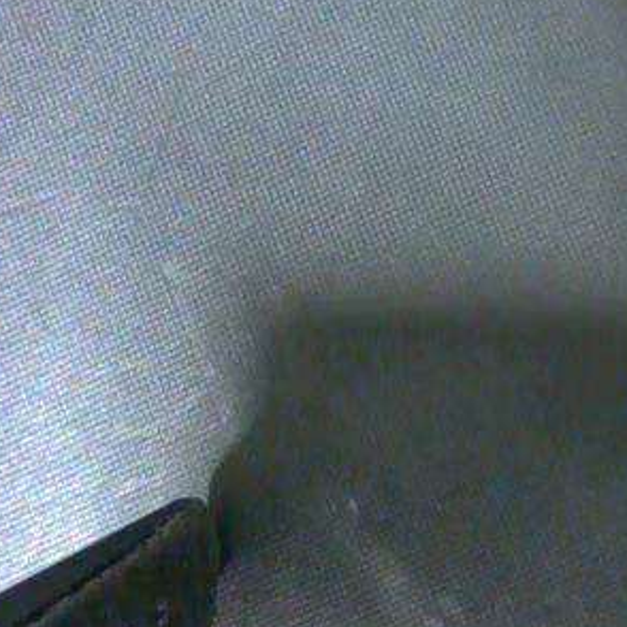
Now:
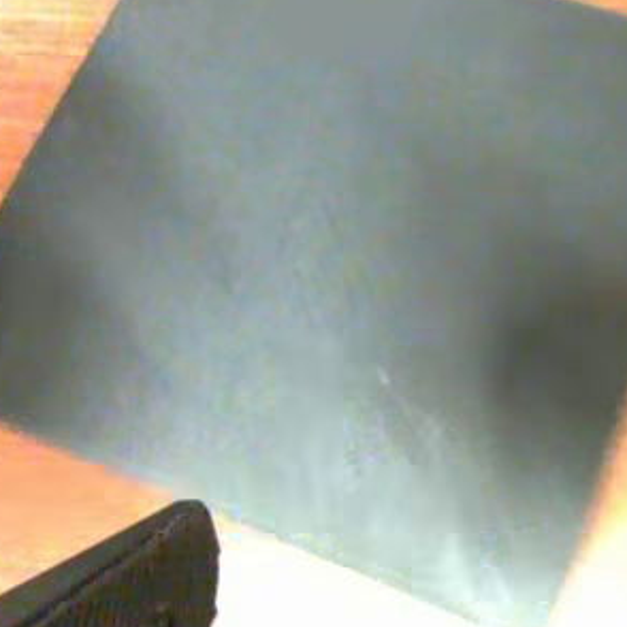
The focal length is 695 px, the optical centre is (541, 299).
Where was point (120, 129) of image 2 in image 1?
out of view
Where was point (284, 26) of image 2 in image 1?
out of view
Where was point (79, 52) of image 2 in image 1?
out of view
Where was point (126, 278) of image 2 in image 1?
out of view
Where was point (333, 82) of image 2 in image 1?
out of view
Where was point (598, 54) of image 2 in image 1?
out of view
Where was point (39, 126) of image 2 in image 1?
out of view
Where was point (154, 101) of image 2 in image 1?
out of view
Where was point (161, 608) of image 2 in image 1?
on the gripper
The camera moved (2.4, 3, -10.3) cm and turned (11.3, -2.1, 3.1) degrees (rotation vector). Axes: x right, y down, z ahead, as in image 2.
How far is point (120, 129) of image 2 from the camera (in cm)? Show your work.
Match in image 1: out of view, so can't triangulate
Depth by eye ≈ 21.9 cm
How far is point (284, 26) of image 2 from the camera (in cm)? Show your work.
Match in image 1: out of view, so can't triangulate
Depth by eye ≈ 22.5 cm
